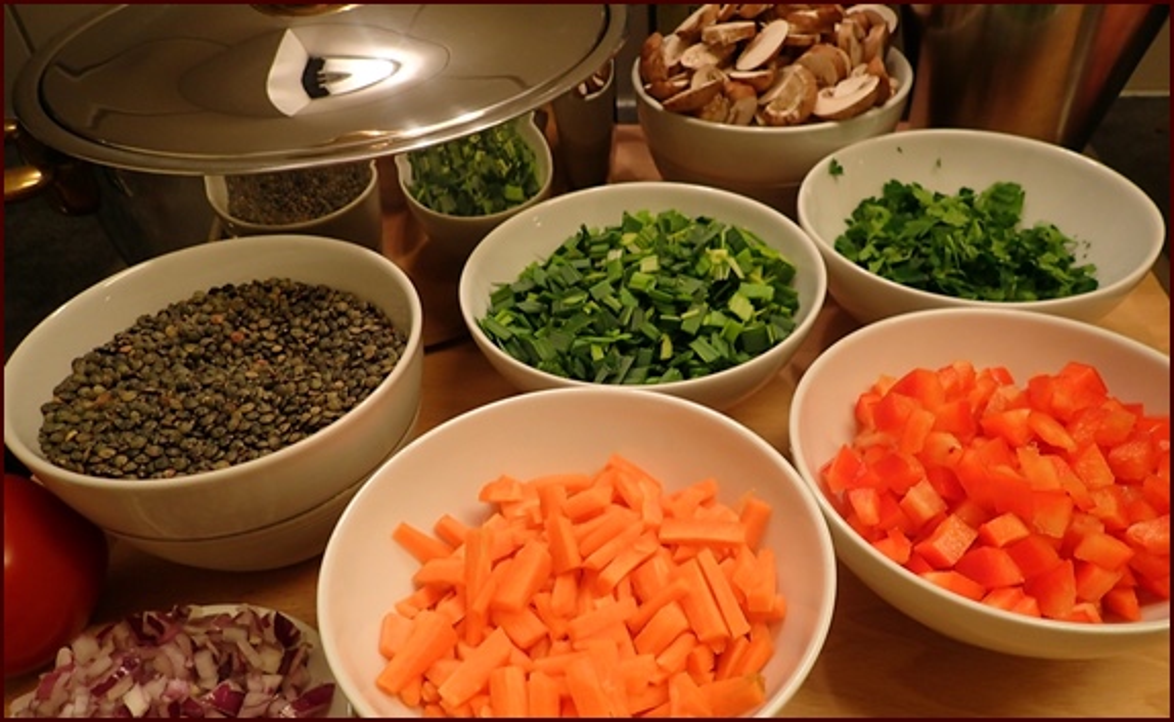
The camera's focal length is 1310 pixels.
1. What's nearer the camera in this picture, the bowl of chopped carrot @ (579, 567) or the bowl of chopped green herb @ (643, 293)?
the bowl of chopped carrot
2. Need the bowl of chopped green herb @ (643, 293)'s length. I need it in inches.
about 5.3 in
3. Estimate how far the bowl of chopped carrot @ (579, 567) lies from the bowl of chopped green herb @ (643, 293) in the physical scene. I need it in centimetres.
about 12.7 cm
